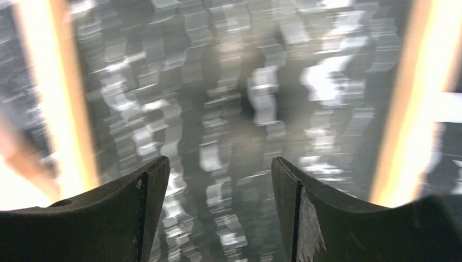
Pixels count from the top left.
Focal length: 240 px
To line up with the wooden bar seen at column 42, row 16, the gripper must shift left.
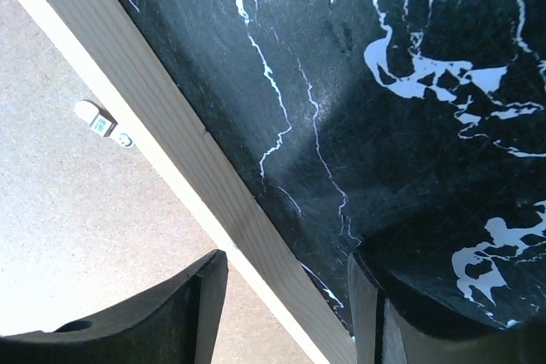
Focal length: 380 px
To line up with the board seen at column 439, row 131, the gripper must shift right.
